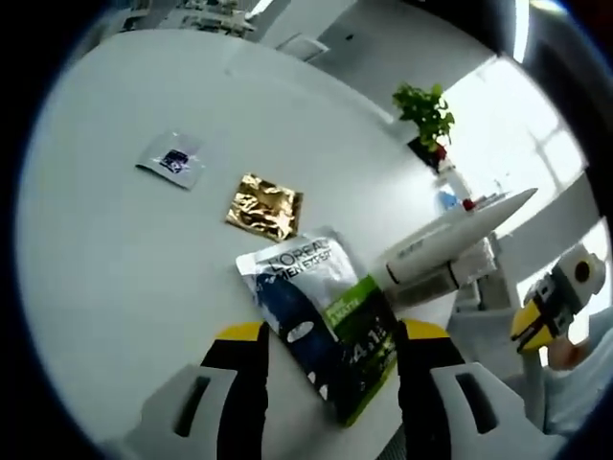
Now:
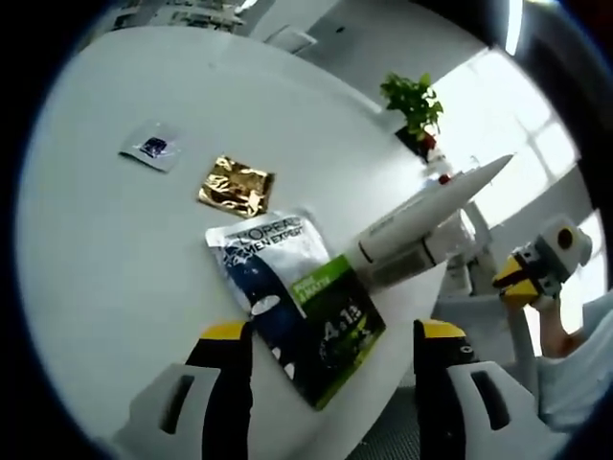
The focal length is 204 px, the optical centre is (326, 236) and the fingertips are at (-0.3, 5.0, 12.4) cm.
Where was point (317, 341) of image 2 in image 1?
[347, 363]
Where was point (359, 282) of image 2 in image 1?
[386, 302]
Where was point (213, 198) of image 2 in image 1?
[242, 220]
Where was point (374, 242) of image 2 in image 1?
[402, 265]
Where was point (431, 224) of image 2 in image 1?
[457, 250]
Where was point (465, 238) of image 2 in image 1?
[487, 263]
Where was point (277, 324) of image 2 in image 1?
[311, 349]
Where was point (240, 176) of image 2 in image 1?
[268, 196]
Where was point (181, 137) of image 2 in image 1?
[202, 150]
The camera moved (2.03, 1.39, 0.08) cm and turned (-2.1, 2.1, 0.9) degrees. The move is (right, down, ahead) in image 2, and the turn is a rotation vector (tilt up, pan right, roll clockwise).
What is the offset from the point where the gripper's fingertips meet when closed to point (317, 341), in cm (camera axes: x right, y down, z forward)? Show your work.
Match in image 1: (347, 363)
Lens distortion: too large to triangulate
Depth by eye ≈ 14.1 cm
Right of the camera ≈ -0.7 cm
Down from the camera ≈ 8.1 cm
From the fingertips = (right, down, depth) − fingertips = (-0.7, 8.1, 14.1) − (-0.3, 5.0, 12.4) = (-0.4, 3.1, 1.7) cm
Between the fingers? no
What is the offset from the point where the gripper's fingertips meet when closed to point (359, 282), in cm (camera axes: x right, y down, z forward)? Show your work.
Match in image 1: (386, 302)
Lens distortion: too large to triangulate
Depth by eye ≈ 20.1 cm
Right of the camera ≈ 3.4 cm
Down from the camera ≈ 4.7 cm
From the fingertips = (right, down, depth) − fingertips = (3.4, 4.7, 20.1) − (-0.3, 5.0, 12.4) = (3.7, -0.3, 7.7) cm
Between the fingers? no
